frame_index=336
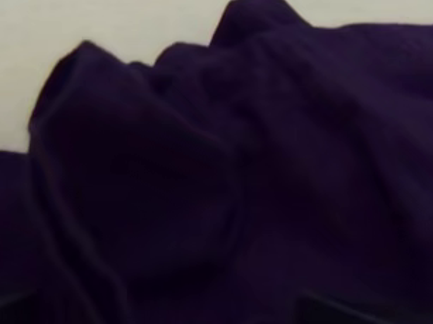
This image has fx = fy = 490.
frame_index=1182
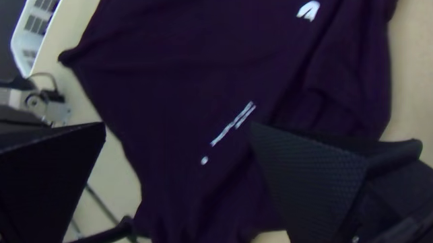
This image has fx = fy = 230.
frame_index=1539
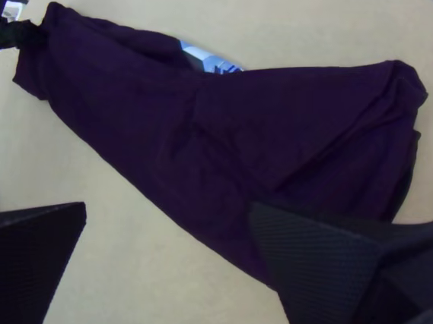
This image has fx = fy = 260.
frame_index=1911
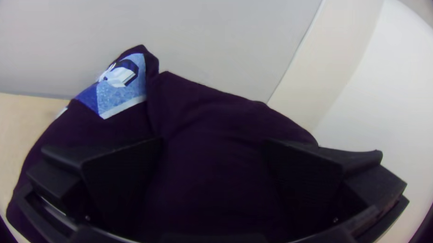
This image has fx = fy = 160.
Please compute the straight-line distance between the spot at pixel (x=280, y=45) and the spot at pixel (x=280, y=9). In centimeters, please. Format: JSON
{"value_cm": 11.9}
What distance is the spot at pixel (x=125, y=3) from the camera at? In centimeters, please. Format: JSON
{"value_cm": 17.9}
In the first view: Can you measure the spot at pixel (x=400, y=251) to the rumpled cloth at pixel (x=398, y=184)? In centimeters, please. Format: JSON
{"value_cm": 2.0}
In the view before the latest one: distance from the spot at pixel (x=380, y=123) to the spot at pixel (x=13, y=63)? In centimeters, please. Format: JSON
{"value_cm": 64.6}
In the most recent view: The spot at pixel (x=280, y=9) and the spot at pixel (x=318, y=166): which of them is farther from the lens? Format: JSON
{"value": "spot at pixel (x=280, y=9)"}
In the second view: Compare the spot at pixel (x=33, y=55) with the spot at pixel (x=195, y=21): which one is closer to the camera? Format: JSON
{"value": "spot at pixel (x=195, y=21)"}
